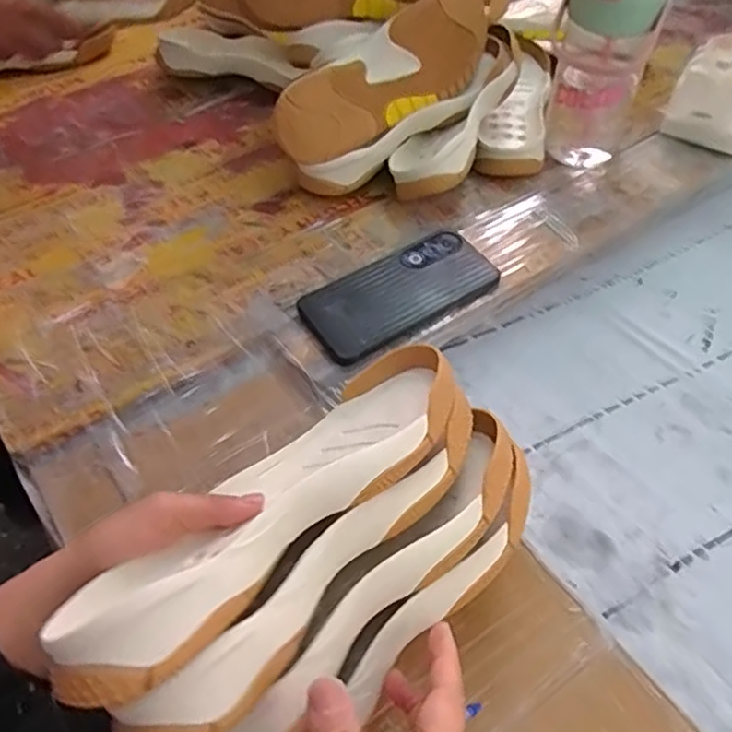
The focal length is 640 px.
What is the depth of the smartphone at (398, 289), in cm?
54.8
